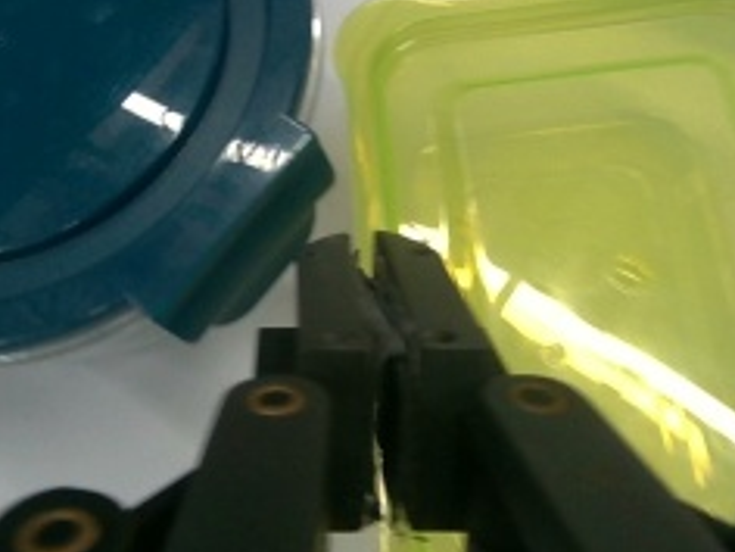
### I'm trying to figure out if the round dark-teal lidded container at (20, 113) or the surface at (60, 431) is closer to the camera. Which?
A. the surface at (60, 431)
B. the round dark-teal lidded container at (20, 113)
B. the round dark-teal lidded container at (20, 113)

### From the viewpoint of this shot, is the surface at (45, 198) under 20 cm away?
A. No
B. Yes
B. Yes

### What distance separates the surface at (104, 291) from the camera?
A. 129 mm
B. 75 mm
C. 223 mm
A. 129 mm

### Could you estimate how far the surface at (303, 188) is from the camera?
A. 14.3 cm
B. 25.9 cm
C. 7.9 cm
A. 14.3 cm

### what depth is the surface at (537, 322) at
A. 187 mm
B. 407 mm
A. 187 mm

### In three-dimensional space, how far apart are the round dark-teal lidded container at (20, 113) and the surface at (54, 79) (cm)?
1.1 cm.

